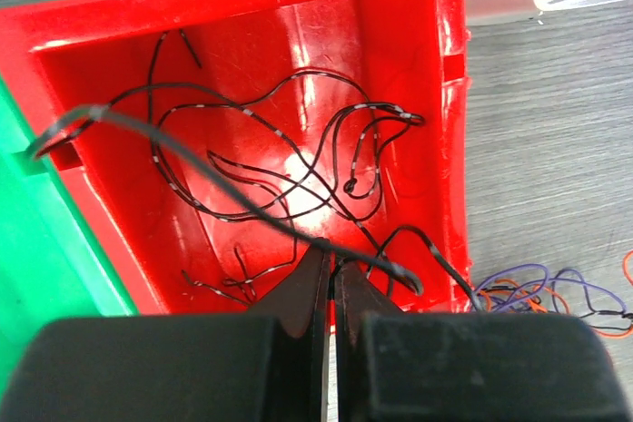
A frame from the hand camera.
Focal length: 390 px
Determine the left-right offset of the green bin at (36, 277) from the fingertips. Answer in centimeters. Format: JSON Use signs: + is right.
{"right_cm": -15.4}
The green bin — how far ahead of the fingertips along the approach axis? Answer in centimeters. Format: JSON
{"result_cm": 1.9}
